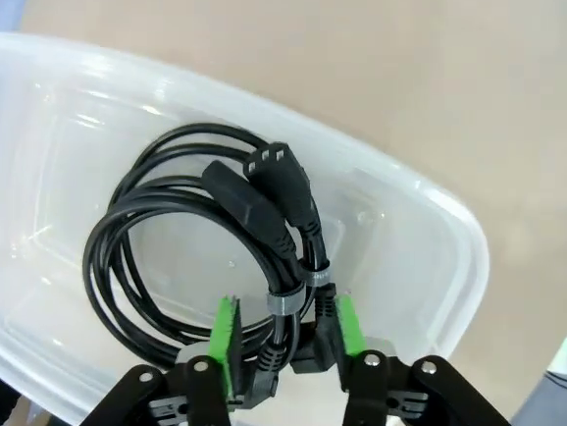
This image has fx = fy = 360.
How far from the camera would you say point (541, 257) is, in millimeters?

~249 millimeters

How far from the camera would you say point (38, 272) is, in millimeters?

~259 millimeters

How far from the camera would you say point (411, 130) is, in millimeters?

~233 millimeters

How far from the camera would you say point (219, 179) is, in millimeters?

~163 millimeters

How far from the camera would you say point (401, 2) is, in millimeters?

~211 millimeters

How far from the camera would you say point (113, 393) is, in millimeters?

~86 millimeters

